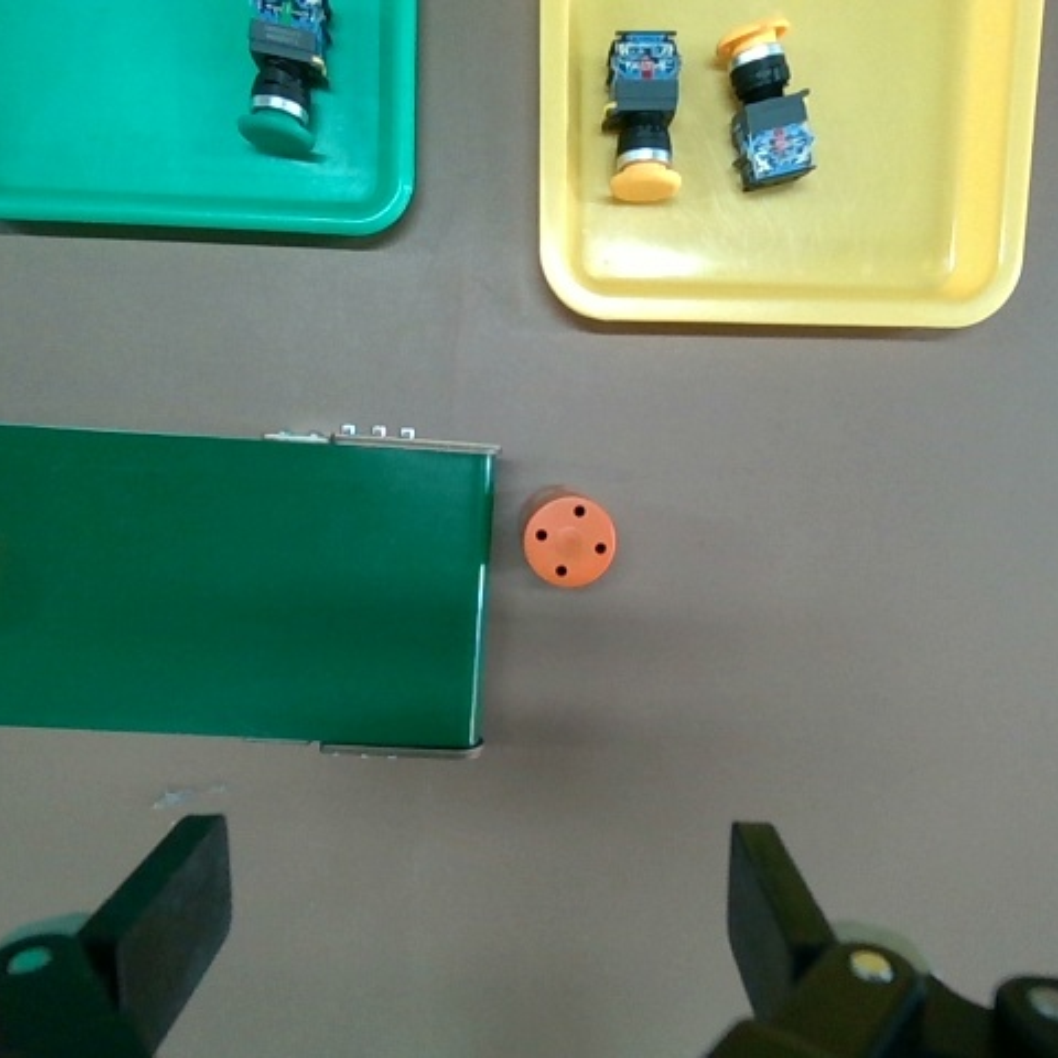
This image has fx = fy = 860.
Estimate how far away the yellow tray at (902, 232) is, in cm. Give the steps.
True size ≈ 26.5 cm
Edge pixels: (541, 163), (1030, 163)
Apparent size = 1030 − 541 = 489 px
Depth = focal length × true size / apparent size = 860 × 26.5 / 489 = 46.6 cm
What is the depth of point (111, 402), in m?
0.470
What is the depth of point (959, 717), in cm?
52.4
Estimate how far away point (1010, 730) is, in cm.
52.7
